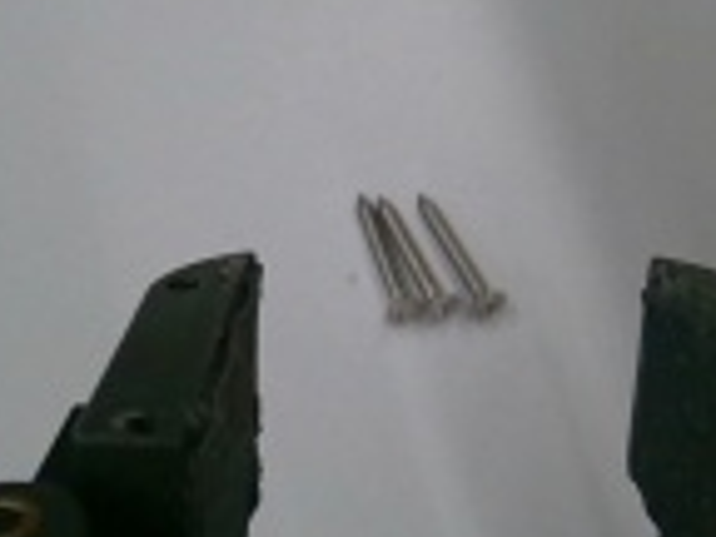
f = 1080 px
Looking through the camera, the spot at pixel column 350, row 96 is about 0.200 m away.
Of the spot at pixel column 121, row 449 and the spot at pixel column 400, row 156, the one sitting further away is the spot at pixel column 400, row 156.
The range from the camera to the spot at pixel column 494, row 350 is 0.181 m.
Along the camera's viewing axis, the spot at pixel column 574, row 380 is 0.177 m out.
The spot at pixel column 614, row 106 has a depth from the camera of 0.193 m.
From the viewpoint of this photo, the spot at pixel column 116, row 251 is 0.195 m away.
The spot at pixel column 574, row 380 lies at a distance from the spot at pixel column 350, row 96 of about 0.066 m.
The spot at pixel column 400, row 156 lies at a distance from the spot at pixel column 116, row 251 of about 0.054 m.
